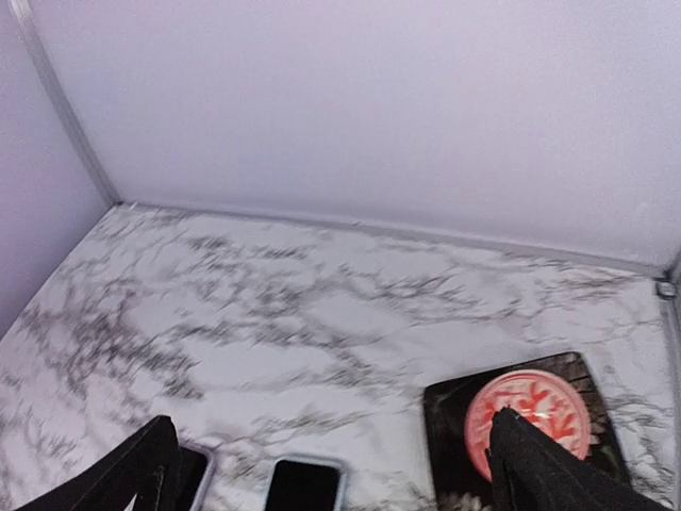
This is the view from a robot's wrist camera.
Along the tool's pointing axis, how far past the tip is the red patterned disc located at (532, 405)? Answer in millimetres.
Looks like 140 mm.
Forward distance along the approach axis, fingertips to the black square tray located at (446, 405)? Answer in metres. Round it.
The black square tray located at (446, 405): 0.17 m.
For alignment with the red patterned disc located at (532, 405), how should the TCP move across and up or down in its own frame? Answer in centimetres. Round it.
Shift 19 cm right and 17 cm down.
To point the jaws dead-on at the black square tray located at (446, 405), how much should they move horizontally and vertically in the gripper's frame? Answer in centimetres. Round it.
Go 12 cm right and 20 cm down.
